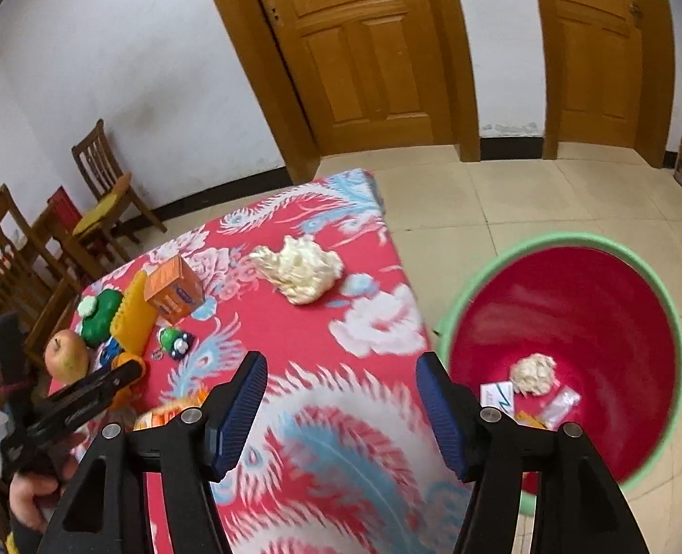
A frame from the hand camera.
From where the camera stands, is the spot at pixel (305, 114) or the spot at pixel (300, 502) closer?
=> spot at pixel (300, 502)
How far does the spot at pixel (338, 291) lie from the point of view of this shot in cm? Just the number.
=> 23.8
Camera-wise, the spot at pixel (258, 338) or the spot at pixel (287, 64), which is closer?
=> spot at pixel (258, 338)
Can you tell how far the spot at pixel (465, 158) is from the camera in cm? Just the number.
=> 127.6
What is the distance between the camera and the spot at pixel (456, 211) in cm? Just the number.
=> 108.3
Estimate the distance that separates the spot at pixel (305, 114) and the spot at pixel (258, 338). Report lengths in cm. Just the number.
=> 158.4
